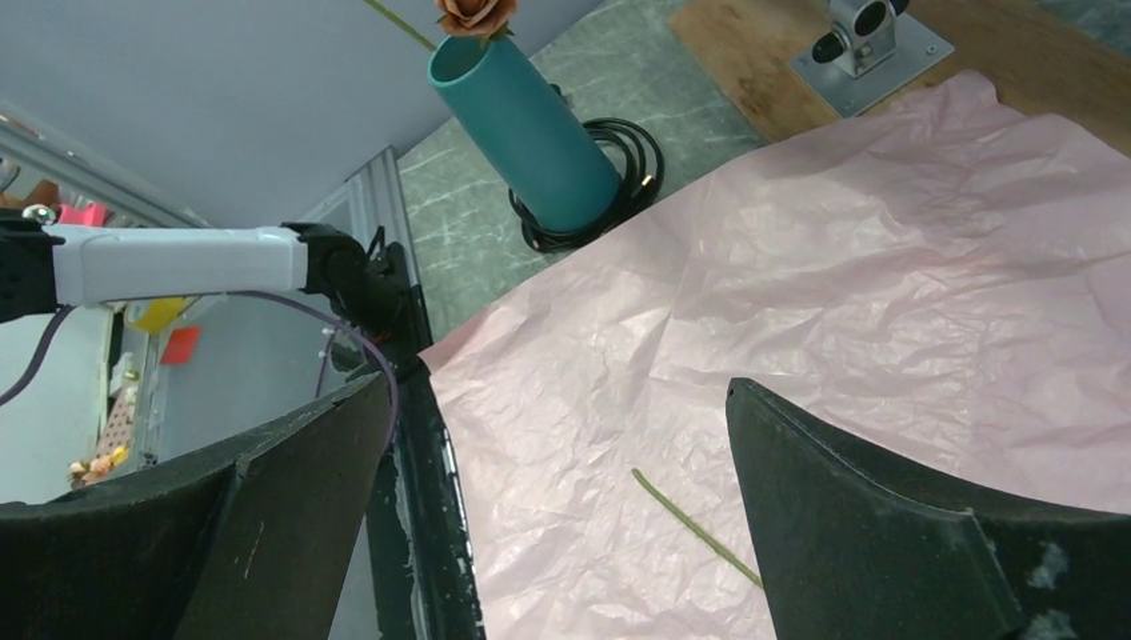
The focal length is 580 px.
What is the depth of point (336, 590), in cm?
11.9
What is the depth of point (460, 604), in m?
0.508
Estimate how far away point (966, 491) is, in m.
0.077
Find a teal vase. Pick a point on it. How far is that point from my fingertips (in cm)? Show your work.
Where the fingertips would meet: at (553, 390), depth: about 14.9 cm
Teal vase: at (520, 123), depth: about 49.0 cm
Ahead = object depth - fingertip depth = 49.0 - 14.9 = 34.1 cm
Right of the fingertips: about -4.1 cm
Down from the fingertips: about -18.3 cm
Straight-line distance = sqrt(ahead^2 + right^2 + down^2) = sqrt(34.1^2 + (-4.1)^2 + (-18.3)^2) = 38.9 cm
